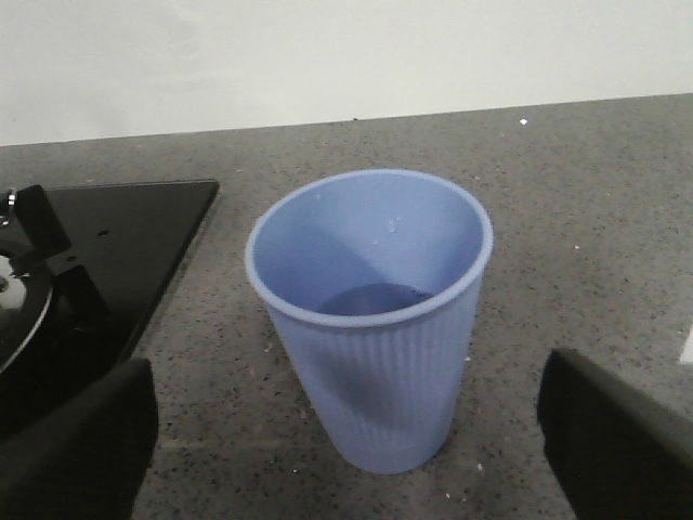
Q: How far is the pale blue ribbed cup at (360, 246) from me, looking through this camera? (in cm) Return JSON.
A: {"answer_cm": 22.4}
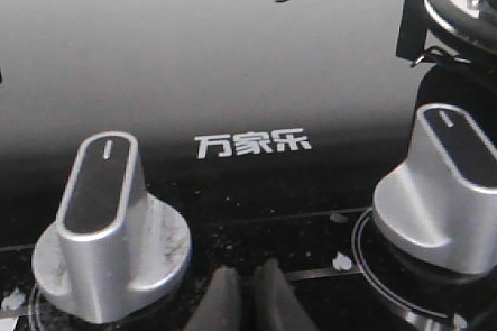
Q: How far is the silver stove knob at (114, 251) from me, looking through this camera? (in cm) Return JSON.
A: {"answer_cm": 13.0}
